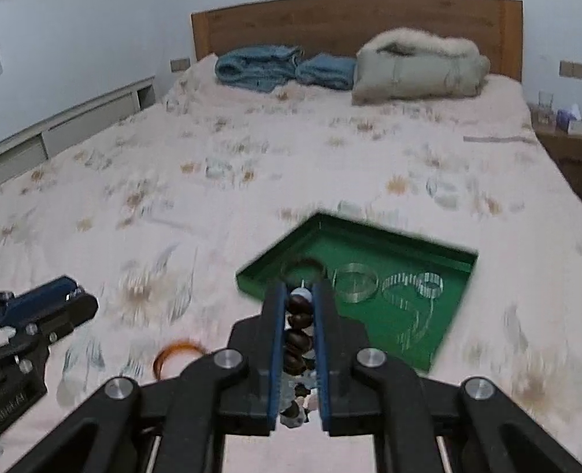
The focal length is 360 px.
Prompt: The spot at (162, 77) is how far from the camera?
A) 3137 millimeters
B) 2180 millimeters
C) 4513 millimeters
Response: B

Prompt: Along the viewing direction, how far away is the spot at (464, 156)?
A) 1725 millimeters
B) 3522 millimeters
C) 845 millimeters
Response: C

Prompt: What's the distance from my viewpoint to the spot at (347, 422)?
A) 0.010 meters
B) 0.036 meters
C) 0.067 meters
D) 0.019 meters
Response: C

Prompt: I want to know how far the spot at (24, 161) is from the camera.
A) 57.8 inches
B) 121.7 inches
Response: A

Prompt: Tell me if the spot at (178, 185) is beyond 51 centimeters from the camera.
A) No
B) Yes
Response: B

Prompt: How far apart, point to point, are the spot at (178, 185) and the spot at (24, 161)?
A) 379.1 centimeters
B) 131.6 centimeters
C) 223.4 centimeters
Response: B

